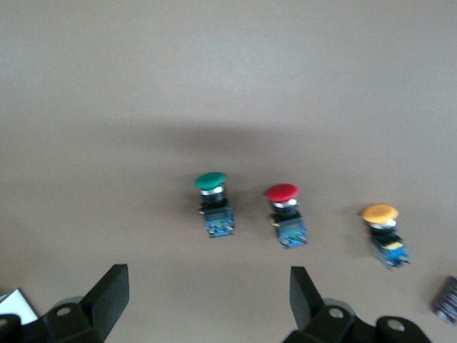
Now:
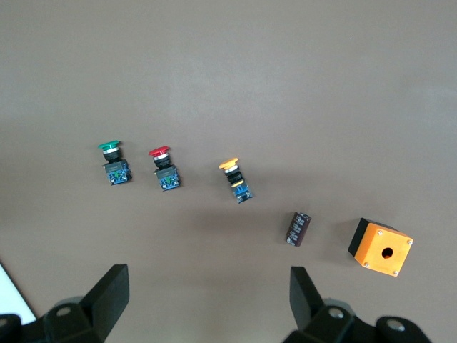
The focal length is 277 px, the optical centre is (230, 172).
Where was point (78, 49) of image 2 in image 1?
[171, 33]
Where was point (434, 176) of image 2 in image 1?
out of view
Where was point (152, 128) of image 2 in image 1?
[271, 157]
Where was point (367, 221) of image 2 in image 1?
out of view
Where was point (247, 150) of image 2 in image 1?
[401, 193]
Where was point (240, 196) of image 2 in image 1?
[391, 260]
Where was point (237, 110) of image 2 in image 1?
[398, 137]
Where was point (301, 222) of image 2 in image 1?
out of view
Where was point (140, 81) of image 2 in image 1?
[261, 88]
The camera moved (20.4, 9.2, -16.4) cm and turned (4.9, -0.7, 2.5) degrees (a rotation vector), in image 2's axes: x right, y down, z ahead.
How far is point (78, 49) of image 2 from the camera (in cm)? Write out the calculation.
Same point in image 1: (171, 33)
Lens distortion: small
Without the rotation = (171, 33) rotated by (-4.9, 0.7, -2.5) degrees = (171, 64)
Disparity in x = 171 - 78 = 93 px
Pixels from centre = 171 - 230 = -59 px
Depth = (focal length × move right - pixels from centre × move ahead) / disparity = (277 × 20.4 - (-59) × (-16.4)) / 93 = (5650.8 - 967.6) / 93 = 4683.2 / 93 = 50.4 cm
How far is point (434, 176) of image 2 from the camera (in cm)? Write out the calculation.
Same point in image 1: out of view, so can't triangulate
Depth by eye ≈ 53.6 cm
